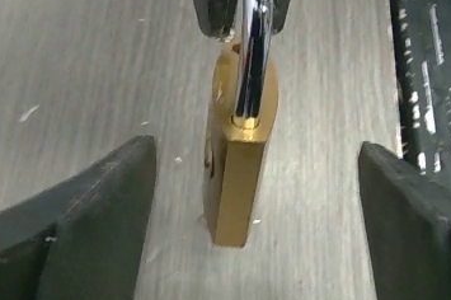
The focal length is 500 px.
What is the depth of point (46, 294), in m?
0.075
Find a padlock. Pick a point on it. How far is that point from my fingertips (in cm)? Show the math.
Where the fingertips would meet: at (256, 149), depth ≈ 14.9 cm
Padlock: at (244, 80), depth ≈ 11.1 cm
Forward = object depth - fingertip depth = 11.1 - 14.9 = -3.8 cm
Right of the fingertips ≈ -0.2 cm
Down from the fingertips ≈ -2.0 cm
Straight-line distance = √(forward² + right² + down²) = √((-3.8)² + (-0.2)² + (-2.0)²) = 4.3 cm
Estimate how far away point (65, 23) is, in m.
0.246
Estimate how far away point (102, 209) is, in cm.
10.0
